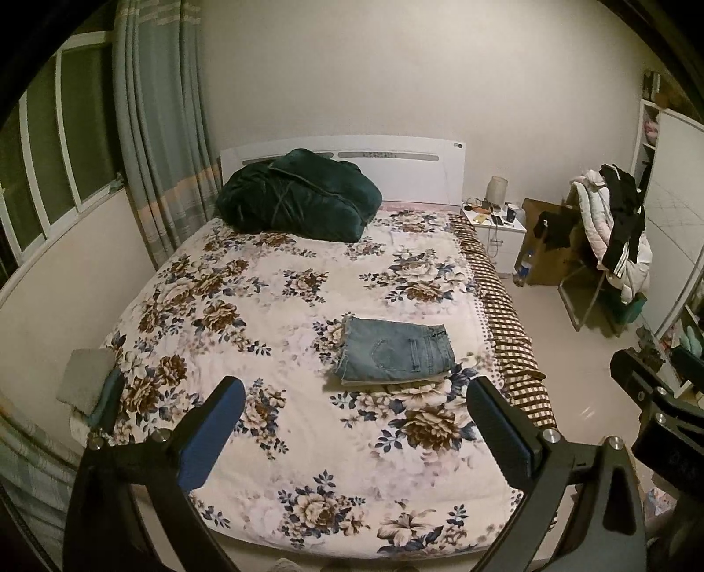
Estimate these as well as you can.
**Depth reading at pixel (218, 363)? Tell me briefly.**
Pixel (218, 363) sits about 827 mm away.

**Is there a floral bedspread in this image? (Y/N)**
Y.

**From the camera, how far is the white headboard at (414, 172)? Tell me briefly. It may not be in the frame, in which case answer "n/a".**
1739 mm or so.

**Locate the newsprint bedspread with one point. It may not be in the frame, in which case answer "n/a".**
n/a

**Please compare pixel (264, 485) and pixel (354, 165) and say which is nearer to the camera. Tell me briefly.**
Going with pixel (264, 485).

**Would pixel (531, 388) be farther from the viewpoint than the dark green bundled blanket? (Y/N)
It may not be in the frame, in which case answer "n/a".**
N.

